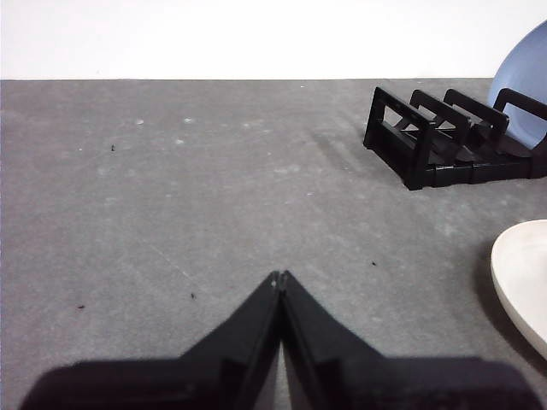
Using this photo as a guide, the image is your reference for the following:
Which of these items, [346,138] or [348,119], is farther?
[348,119]

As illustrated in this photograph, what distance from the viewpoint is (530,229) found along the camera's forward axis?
340 mm

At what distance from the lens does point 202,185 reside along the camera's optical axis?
1.312ft

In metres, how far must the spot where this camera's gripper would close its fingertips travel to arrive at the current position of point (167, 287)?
0.172

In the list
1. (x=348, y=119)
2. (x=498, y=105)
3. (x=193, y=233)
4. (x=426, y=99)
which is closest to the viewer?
(x=193, y=233)

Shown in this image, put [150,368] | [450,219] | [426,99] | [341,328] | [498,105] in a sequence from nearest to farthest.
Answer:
[150,368] < [341,328] < [450,219] < [426,99] < [498,105]

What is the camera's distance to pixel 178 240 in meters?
0.325

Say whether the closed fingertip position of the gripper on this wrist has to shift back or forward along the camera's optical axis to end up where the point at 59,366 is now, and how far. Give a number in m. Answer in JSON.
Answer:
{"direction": "forward", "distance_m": 0.093}

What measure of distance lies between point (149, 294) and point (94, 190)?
0.157 metres

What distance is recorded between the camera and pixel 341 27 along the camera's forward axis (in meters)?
0.726

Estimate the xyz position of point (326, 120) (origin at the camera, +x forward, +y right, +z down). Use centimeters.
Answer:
(58.1, 7.0, -12.7)

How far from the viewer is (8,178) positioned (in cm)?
38.3

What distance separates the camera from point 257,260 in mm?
312

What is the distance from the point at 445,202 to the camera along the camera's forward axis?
0.409 m

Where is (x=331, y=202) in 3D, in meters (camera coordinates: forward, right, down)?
(0.392, 0.052, -0.003)

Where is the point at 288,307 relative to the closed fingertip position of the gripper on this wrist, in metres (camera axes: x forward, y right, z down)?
(-0.030, 0.002, 0.000)

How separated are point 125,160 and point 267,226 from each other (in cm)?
19.4

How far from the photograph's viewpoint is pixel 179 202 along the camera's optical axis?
1.222ft

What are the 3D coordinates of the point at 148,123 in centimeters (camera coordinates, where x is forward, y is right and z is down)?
(52.3, -17.7, -11.0)

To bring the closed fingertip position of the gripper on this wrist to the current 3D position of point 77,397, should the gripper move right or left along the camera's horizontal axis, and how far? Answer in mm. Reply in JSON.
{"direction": "left", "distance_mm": 27}

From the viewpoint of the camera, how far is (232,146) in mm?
484

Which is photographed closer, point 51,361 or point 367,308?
point 51,361

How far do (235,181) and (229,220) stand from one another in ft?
0.236

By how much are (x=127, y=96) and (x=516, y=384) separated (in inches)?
25.26

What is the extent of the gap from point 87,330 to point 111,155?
246 mm

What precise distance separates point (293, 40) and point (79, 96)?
37.9 cm

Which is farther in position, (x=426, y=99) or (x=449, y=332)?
(x=426, y=99)
